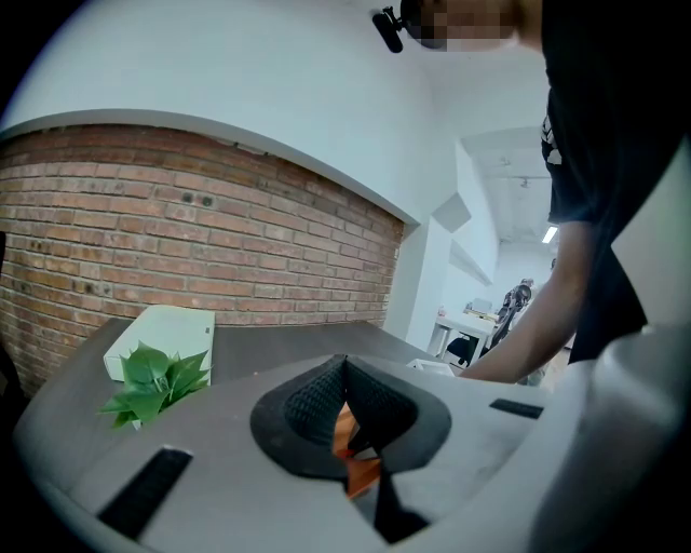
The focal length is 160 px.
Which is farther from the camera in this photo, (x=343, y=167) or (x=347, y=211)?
(x=347, y=211)

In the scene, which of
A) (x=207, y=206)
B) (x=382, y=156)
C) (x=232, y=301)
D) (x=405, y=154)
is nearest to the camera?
(x=207, y=206)

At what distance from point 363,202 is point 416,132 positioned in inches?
26.07

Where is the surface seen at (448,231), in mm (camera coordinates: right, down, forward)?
(814, -359, 1144)

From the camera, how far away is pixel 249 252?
56.4 centimetres

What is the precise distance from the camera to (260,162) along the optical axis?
1.700 ft

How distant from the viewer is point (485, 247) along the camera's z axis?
2.291 metres

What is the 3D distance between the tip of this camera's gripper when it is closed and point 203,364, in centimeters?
39.3

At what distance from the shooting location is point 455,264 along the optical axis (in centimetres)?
198.2

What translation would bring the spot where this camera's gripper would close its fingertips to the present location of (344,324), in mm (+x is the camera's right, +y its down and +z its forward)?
(-12, 212, 774)

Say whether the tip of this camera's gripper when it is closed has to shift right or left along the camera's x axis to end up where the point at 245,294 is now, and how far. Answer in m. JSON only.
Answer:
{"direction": "left", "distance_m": 0.398}

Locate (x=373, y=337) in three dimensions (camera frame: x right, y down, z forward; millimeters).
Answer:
(136, 304, 781)

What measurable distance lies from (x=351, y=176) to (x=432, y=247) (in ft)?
2.366

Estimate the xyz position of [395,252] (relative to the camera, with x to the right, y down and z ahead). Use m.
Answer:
(0.348, -0.172, 1.101)

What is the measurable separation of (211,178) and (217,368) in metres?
0.615

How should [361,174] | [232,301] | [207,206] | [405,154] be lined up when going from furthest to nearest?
[405,154], [361,174], [232,301], [207,206]

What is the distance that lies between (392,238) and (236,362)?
3.427 feet

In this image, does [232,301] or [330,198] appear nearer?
[232,301]

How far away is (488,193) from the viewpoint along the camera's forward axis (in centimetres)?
233.0

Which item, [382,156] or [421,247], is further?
[421,247]

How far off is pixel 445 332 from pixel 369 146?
6.513 ft

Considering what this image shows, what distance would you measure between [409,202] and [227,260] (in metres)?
0.964

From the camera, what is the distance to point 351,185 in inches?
26.90

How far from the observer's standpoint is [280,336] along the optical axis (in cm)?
59.5

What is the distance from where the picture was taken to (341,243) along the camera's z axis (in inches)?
32.29

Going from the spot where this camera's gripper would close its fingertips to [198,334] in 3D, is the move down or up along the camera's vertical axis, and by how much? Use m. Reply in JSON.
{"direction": "down", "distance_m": 0.106}

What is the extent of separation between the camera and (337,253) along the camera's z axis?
0.812m
